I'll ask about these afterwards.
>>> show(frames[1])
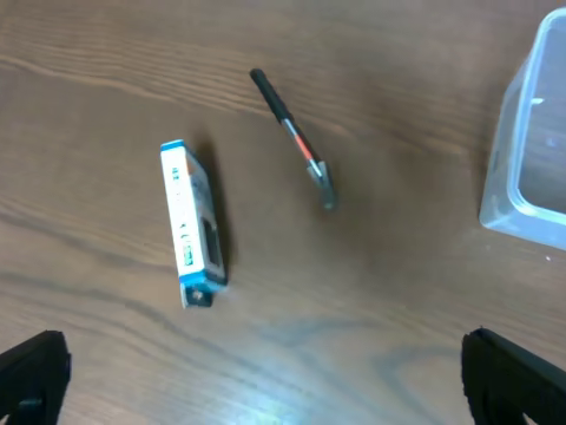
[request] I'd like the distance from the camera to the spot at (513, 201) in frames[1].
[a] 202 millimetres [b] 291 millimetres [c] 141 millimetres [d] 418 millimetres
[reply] b
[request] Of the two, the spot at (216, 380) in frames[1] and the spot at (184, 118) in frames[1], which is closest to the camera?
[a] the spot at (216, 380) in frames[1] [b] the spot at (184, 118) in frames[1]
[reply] a
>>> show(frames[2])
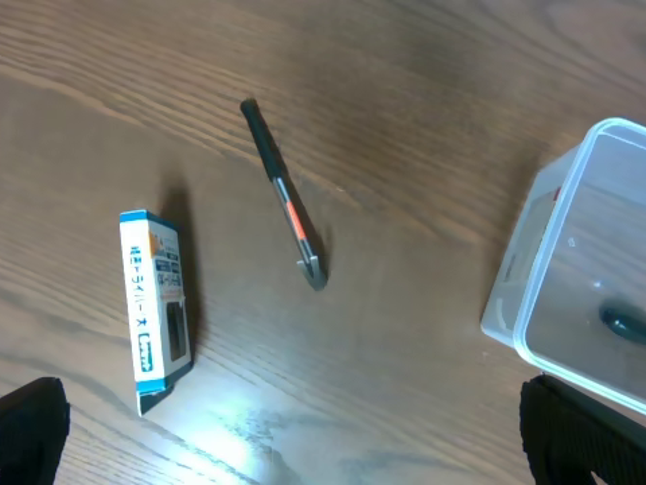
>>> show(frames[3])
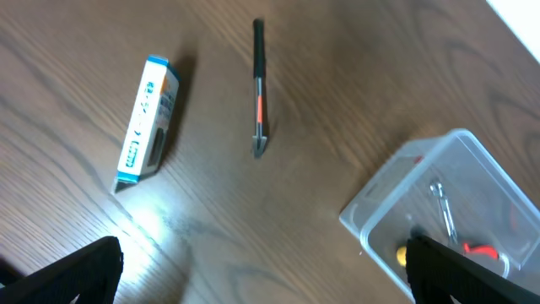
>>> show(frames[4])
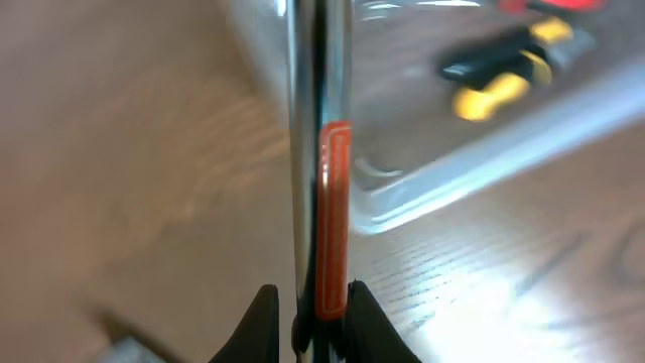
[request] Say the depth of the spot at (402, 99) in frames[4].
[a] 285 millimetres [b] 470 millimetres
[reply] a
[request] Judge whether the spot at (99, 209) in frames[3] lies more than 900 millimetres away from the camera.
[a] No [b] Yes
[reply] a
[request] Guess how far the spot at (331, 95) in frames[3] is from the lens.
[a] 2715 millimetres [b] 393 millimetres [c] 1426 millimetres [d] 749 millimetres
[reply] b
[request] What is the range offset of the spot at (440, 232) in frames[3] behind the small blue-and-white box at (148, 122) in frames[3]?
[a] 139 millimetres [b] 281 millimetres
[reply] a
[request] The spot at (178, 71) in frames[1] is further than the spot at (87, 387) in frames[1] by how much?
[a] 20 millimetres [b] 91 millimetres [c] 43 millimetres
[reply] b
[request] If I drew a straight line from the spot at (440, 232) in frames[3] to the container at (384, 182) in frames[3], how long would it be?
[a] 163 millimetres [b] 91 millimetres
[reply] a
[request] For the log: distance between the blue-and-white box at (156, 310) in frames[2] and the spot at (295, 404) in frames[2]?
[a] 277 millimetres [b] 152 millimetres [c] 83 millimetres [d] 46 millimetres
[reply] b
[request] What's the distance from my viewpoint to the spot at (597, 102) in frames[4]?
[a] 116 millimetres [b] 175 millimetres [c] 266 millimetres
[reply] c
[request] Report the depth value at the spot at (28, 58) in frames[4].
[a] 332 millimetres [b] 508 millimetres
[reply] a
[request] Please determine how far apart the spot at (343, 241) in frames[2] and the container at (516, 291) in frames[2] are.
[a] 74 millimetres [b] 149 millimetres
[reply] b
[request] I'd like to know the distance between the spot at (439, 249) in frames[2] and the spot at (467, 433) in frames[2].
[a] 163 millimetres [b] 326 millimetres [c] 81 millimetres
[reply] a
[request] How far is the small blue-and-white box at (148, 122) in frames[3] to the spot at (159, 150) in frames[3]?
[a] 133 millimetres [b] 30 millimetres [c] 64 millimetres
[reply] c
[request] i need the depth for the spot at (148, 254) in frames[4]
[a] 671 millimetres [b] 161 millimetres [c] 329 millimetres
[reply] c
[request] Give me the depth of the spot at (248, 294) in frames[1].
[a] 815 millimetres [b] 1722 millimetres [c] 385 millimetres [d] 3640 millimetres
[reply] c
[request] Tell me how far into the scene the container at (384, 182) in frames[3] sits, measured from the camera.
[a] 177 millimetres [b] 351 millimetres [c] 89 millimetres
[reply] b
